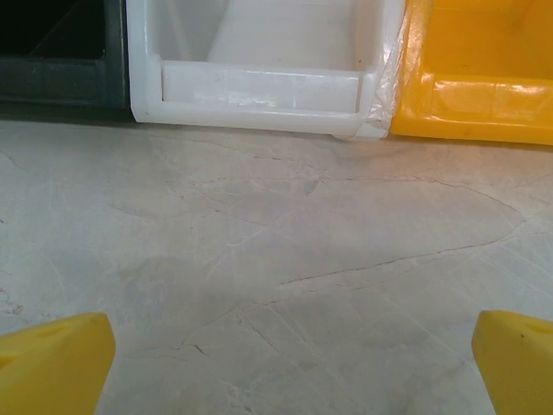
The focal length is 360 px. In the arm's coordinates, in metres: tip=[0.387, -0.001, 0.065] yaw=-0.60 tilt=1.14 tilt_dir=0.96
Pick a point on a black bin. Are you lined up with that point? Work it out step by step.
Black bin: pixel (55, 84)
Spot straight below the gripper: (288, 376)
Offset right in the image ≈ -0.112 m
Offset up in the image ≈ 0.120 m
Image right, in the arm's axes = (cos(yaw), sin(yaw)) = (cos(-0.60), sin(-0.60)) = (0.825, -0.565)
Image up, in the arm's axes = (-sin(yaw), cos(yaw)) = (0.565, 0.825)
Move = offset right × image right + offset up × image up = -0.112 × (0.825, -0.565) + 0.120 × (0.565, 0.825) = (-0.025, 0.162) m
Goal = tip + move = (0.387, -0.001) + (-0.025, 0.162) = (0.362, 0.161) m
Length of the move = √((-0.025)² + 0.162²) = 0.164 m
Lined up (within 0.02 m)? 0.164 ≥ 0.02, so no
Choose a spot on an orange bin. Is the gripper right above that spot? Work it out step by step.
Orange bin: pixel (497, 111)
Spot straight below the gripper: (288, 376)
Offset right in the image ≈ 0.094 m
Offset up in the image ≈ 0.100 m
Image right, in the arm's axes = (cos(yaw), sin(yaw)) = (cos(-0.60), sin(-0.60)) = (0.825, -0.565)
Image up, in the arm's axes = (-sin(yaw), cos(yaw)) = (0.565, 0.825)
Move = offset right × image right + offset up × image up = 0.094 × (0.825, -0.565) + 0.100 × (0.565, 0.825) = (0.134, 0.029) m
Goal = tip + move = (0.387, -0.001) + (0.134, 0.029) = (0.521, 0.028) m
Length of the move = √(0.134² + 0.029²) = 0.137 m
Lined up (within 0.02 m)? 0.137 ≥ 0.02, so no
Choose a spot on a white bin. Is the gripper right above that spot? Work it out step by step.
White bin: pixel (258, 88)
Spot straight below the gripper: (288, 376)
Offset right in the image ≈ -0.014 m
Offset up in the image ≈ 0.111 m
Image right, in the arm's axes = (cos(yaw), sin(yaw)) = (cos(-0.60), sin(-0.60)) = (0.825, -0.565)
Image up, in the arm's axes = (-sin(yaw), cos(yaw)) = (0.565, 0.825)
Move = offset right × image right + offset up × image up = -0.014 × (0.825, -0.565) + 0.111 × (0.565, 0.825) = (0.051, 0.099) m
Goal = tip + move = (0.387, -0.001) + (0.051, 0.099) = (0.438, 0.098) m
Length of the move = √(0.051² + 0.099²) = 0.111 m
Lined up (within 0.02 m)? 0.111 ≥ 0.02, so no
